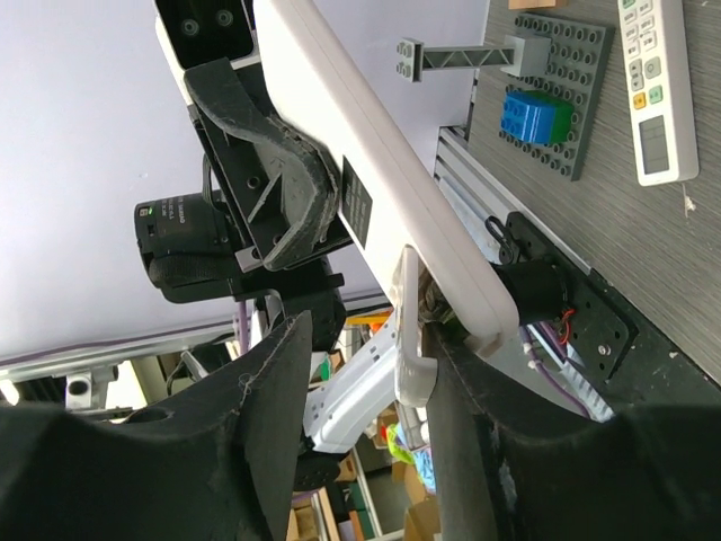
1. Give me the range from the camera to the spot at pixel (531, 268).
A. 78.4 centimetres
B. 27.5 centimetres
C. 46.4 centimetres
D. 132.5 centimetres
C
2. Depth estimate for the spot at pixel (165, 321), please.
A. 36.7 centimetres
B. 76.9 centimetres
B
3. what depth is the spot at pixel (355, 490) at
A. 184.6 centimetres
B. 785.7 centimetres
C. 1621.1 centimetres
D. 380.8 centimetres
D
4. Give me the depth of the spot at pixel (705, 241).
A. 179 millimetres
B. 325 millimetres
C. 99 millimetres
B
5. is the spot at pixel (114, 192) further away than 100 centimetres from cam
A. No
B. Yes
A
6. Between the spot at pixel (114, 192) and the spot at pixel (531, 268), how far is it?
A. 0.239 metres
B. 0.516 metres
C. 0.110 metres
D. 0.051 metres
B
